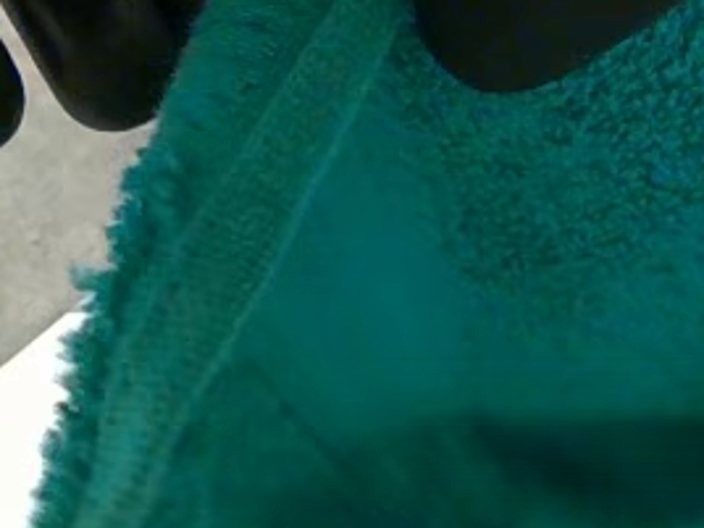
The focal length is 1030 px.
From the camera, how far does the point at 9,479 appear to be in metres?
0.531

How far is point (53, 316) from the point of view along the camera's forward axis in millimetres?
671

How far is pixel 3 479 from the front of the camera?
53.3cm

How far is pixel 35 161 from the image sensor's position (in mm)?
641

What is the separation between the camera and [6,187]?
636 mm

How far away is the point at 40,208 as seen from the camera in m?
0.650
